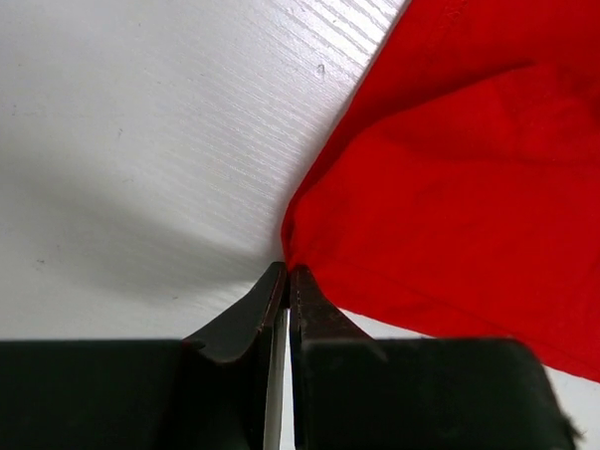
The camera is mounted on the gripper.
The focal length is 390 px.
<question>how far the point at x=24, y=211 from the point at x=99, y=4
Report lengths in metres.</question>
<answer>About 0.064 m.</answer>
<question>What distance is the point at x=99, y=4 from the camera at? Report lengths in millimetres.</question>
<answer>About 104 mm.</answer>
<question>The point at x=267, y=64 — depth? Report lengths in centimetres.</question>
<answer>About 12.1 cm.</answer>
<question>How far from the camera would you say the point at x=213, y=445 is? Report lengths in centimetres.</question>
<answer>About 5.0 cm.</answer>
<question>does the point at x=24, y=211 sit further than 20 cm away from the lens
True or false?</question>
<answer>False.</answer>
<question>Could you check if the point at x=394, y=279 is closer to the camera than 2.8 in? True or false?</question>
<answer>False.</answer>
